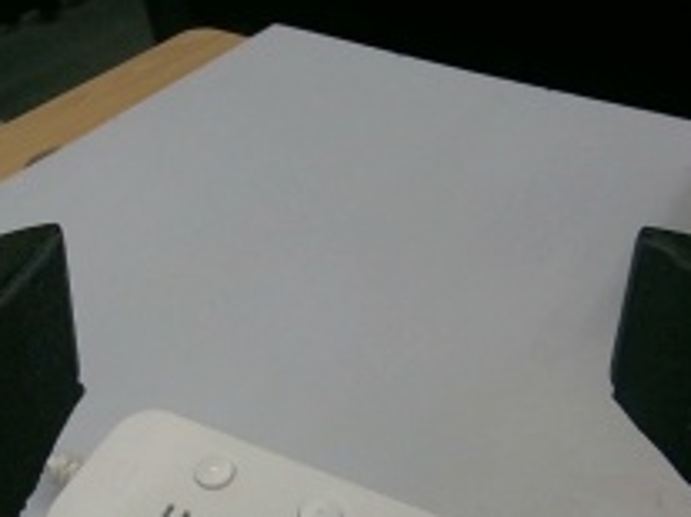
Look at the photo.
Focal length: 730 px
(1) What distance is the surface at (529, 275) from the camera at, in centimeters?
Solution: It's about 39.3 centimeters away.
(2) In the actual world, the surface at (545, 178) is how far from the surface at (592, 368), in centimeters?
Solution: About 16.0 centimeters, straight-line.
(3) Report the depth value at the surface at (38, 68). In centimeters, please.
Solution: The surface at (38, 68) sits about 213.9 centimeters away.
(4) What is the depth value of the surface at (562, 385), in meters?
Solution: Looks like 0.332 meters.
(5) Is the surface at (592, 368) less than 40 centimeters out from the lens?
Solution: yep
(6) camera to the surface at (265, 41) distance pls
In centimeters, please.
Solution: Roughly 63.8 centimeters from the viewpoint.
